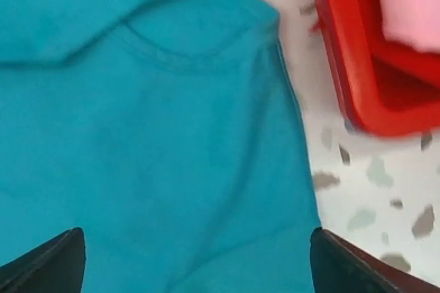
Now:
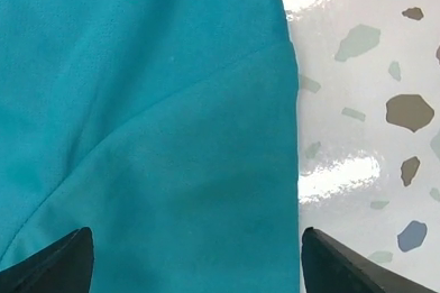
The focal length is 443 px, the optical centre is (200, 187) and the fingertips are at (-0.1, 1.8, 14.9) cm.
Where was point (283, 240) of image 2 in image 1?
out of view
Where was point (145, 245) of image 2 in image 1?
out of view
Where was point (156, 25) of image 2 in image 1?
[234, 200]
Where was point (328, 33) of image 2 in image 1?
[343, 213]
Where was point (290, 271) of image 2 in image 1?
out of view
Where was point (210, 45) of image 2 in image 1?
[267, 213]
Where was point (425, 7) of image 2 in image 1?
[404, 200]
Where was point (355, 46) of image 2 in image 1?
[359, 222]
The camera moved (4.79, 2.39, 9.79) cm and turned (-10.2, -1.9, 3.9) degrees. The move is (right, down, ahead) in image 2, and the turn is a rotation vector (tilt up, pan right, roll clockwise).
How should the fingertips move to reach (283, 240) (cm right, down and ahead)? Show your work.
Match in image 1: out of view, so can't triangulate
Depth by eye: about 20.7 cm
Right of the camera = (x - centre x) * depth / focal length = (283 - 200) * 20.7 / 443 = 3.9 cm
Down from the camera = (y - centre y) * depth / focal length = (240 - 187) * 20.7 / 443 = 2.5 cm
From the fingertips = (right, down, depth) - fingertips = (3.9, 2.5, 20.7) - (-0.1, 1.8, 14.9) = (4.0, 0.7, 5.8) cm
Would the fingertips close on that exact spot? no
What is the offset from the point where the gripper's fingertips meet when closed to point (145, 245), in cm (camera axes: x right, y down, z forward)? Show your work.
Match in image 1: out of view, so can't triangulate
Depth by eye: about 20.9 cm
Right of the camera = (x - centre x) * depth / focal length = (145 - 200) * 20.9 / 443 = -2.6 cm
Down from the camera = (y - centre y) * depth / focal length = (245 - 187) * 20.9 / 443 = 2.7 cm
From the fingertips = (right, down, depth) - fingertips = (-2.6, 2.7, 20.9) - (-0.1, 1.8, 14.9) = (-2.5, 0.9, 6.0) cm
Would the fingertips close on that exact spot? no
